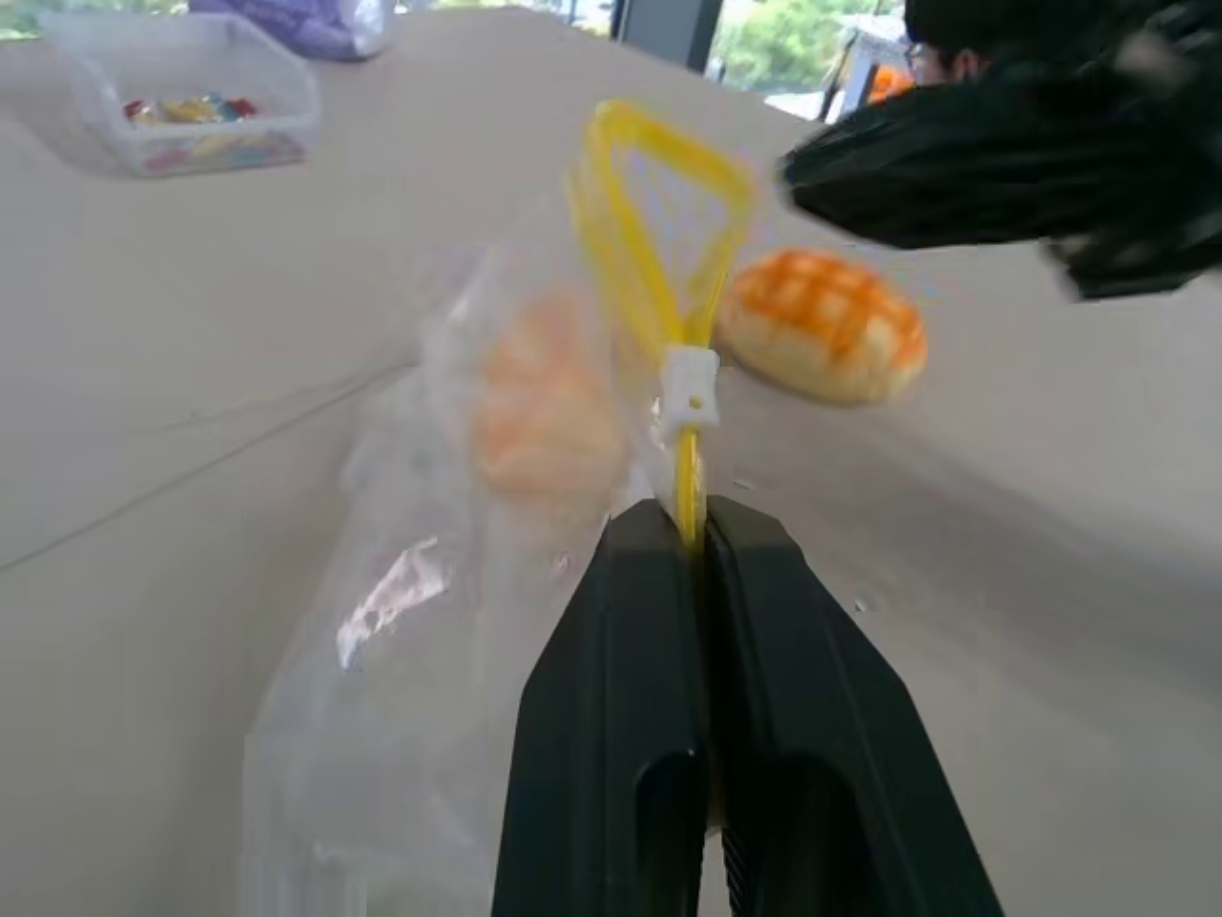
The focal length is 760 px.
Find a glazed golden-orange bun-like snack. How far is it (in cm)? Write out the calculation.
Location: (808, 319)
Edge pixels: (801, 390), (852, 264)
Size in pixels = sqrt((852 - 801)**2 + (390 - 264)**2) = 136 px
True size ~ 5.9 cm
Depth = focal length * true size / size in pixels = 760 * 5.9 / 136 = 33.0 cm
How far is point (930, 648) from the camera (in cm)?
23.3
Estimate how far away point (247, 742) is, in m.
0.17
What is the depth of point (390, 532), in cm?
21.1
